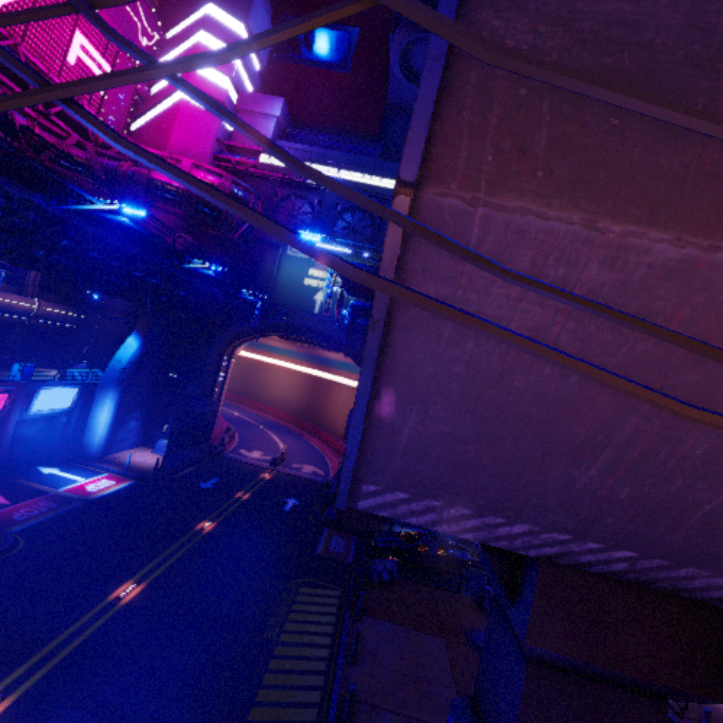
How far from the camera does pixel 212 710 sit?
509 inches

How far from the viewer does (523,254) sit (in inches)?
149

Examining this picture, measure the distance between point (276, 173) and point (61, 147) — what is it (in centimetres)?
1748

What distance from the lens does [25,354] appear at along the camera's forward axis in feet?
105

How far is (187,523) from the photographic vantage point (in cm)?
2425

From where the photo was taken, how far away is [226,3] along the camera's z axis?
36.4 meters

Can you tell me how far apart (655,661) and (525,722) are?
2.00m

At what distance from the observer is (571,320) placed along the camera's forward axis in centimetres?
411

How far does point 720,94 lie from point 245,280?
35.3 meters

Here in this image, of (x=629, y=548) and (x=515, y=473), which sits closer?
(x=515, y=473)

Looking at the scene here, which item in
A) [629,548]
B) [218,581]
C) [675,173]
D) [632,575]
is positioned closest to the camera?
[675,173]

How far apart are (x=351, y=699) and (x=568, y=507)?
1069 cm

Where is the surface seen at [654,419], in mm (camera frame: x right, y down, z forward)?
(2856, 544, 4677)

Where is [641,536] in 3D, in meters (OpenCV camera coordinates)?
(3.41, 2.11, 5.97)

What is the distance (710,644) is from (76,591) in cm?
1785

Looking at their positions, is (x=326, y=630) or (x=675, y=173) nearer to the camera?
(x=675, y=173)

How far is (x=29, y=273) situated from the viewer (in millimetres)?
30005

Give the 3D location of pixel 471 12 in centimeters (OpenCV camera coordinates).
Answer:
(90, -288, 361)

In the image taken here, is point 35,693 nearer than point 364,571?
Yes

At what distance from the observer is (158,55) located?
35675 mm

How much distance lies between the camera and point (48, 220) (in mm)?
15909

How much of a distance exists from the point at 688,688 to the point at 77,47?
37726 mm

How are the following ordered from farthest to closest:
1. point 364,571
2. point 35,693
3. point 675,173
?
point 364,571 > point 35,693 > point 675,173
